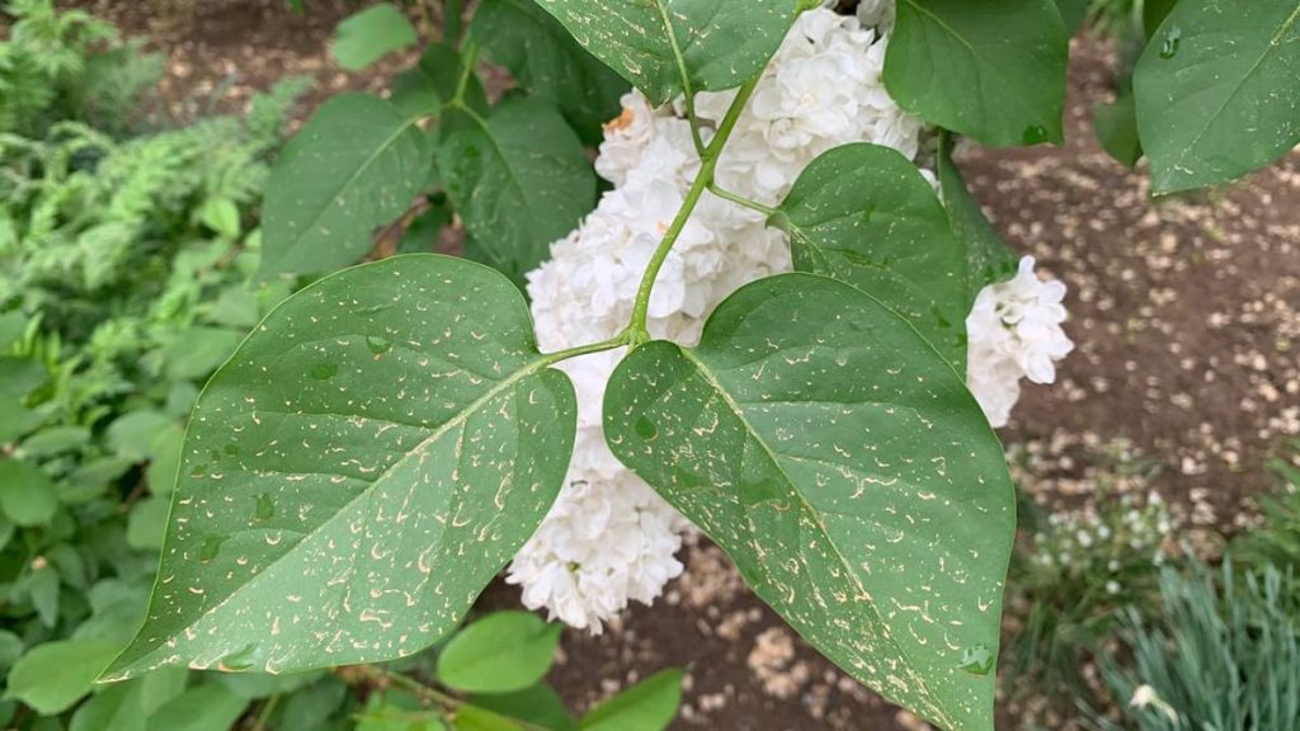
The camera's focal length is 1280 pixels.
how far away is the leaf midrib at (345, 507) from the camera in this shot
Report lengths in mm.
Depth: 200 millimetres.

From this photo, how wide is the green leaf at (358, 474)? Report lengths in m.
It's about 0.052 metres across.

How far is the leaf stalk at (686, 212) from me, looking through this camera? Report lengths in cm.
Close to 22.4 centimetres.

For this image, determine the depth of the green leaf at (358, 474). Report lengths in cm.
About 20.1 centimetres from the camera.

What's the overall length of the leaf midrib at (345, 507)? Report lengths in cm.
8.7 centimetres end to end.

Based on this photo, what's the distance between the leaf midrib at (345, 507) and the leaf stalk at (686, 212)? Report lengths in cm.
roughly 7.6 centimetres

